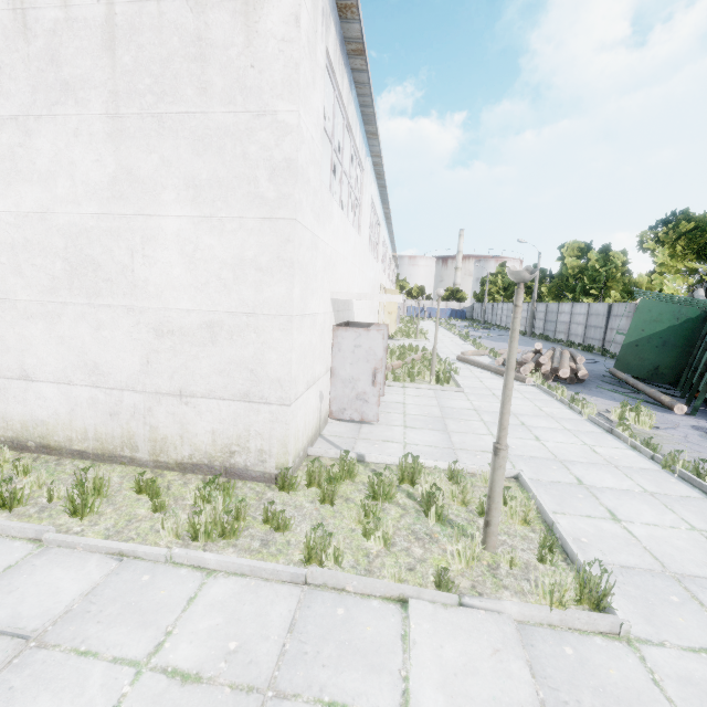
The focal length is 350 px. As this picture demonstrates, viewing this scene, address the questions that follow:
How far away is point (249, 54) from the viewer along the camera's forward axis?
4.66 m

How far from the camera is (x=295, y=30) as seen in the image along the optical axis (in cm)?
454

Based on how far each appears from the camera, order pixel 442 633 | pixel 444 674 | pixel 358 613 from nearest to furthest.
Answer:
pixel 444 674
pixel 442 633
pixel 358 613

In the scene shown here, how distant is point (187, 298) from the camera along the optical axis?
17.2ft

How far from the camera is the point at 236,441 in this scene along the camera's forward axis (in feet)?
17.9

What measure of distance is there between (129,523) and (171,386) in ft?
6.37

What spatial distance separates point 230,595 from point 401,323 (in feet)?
146

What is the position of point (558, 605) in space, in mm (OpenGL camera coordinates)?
(1911, -2354, -3297)

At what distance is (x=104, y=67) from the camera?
16.2 feet

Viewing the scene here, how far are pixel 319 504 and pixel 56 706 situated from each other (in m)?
3.03

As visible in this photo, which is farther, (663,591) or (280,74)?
(280,74)

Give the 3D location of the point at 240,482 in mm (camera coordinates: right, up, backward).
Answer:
(-1759, -1999, -5492)

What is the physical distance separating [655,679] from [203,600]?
3893 mm

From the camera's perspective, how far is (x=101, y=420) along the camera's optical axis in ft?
18.9

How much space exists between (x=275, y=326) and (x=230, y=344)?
2.49 ft

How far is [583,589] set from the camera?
3494 mm

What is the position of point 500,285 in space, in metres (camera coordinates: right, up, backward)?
(26.06, 12.01, -62.47)

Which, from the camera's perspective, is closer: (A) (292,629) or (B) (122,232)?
(A) (292,629)

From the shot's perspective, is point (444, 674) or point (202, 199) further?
point (202, 199)

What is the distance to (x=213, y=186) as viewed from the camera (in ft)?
16.3

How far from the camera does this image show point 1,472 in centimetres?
495

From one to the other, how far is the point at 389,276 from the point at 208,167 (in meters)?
30.9

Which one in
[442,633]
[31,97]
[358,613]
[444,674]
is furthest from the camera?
[31,97]
